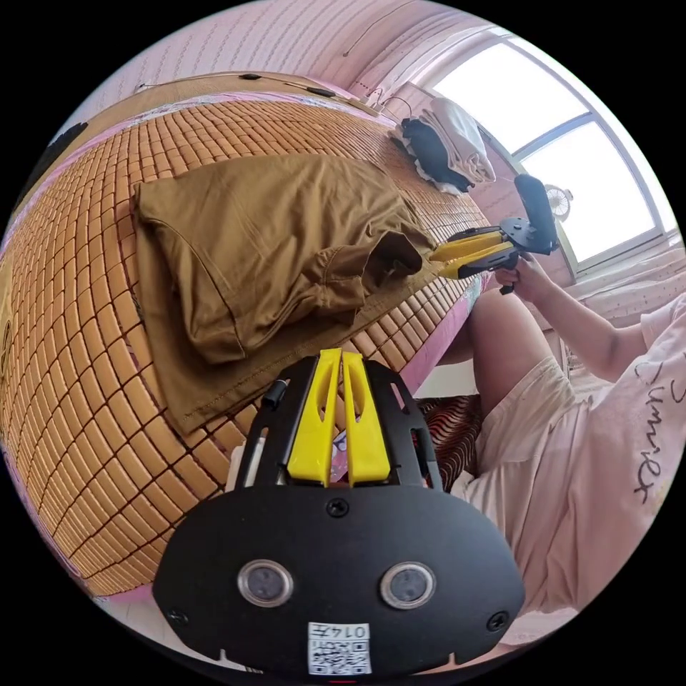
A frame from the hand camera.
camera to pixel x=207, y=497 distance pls 11.4 cm
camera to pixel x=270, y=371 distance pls 16.6 cm
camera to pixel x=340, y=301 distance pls 18.5 cm
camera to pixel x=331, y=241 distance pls 22.9 cm
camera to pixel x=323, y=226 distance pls 23.0 cm
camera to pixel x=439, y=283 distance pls 32.5 cm
